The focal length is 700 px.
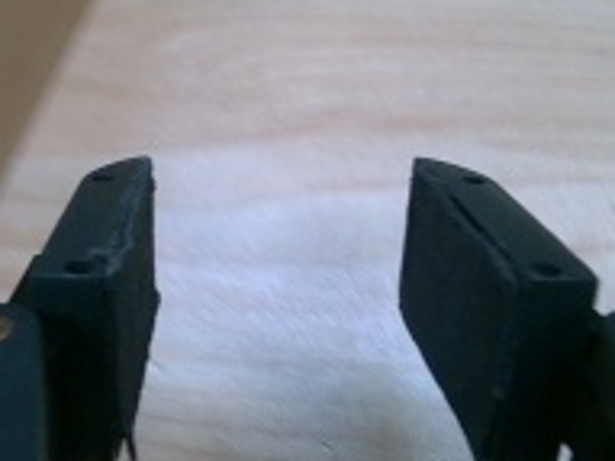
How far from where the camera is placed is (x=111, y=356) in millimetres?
74

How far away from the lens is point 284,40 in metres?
0.169

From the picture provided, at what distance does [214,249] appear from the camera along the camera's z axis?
0.141 meters

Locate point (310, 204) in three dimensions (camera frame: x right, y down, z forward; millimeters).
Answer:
(0, -5, 146)

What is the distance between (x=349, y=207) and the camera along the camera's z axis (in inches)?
5.73

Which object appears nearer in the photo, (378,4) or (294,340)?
(294,340)

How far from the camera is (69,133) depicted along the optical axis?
155 mm

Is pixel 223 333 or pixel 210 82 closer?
pixel 223 333

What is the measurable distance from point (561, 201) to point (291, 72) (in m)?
0.065

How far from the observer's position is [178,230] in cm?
14.2

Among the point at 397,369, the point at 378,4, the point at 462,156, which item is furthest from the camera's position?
the point at 378,4

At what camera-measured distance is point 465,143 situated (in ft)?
0.503

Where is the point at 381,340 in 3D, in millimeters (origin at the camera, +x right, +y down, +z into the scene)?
(13, 20, 132)

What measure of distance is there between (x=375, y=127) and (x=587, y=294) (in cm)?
8.6

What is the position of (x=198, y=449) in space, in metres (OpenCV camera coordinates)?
(-0.019, 0.038, 0.121)

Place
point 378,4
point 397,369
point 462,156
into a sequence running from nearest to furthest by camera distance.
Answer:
point 397,369 < point 462,156 < point 378,4

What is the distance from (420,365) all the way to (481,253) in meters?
0.052

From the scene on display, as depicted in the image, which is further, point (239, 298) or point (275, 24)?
point (275, 24)

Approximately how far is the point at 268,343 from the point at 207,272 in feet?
0.062

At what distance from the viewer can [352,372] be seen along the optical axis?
12.9cm

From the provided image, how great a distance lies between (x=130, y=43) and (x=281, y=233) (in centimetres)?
6.6

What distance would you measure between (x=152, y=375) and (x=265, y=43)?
0.277 feet

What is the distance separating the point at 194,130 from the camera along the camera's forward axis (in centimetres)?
15.5
